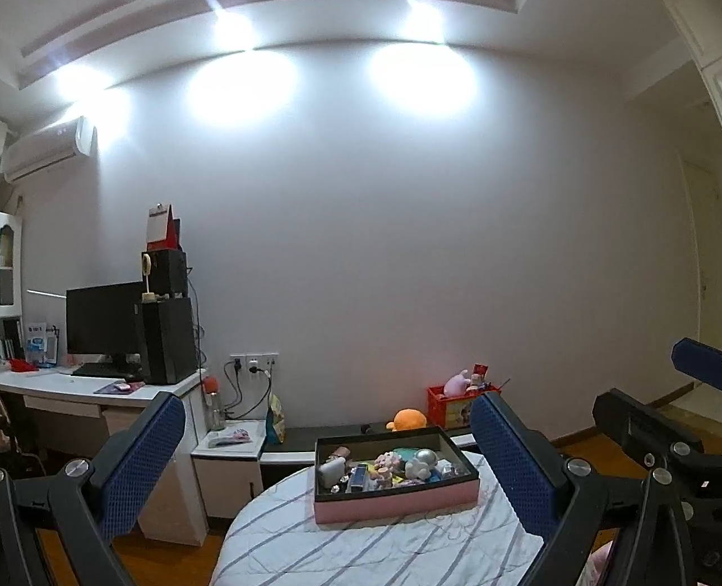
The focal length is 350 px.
depth reading for the bed @ x=333, y=568:
36 centimeters.
proximity winner the point at x=129, y=129 vs the shallow rectangular box @ x=391, y=504:
The shallow rectangular box @ x=391, y=504.
the point at x=167, y=270/the point at x=495, y=351 farther from lens:
The point at x=495, y=351.
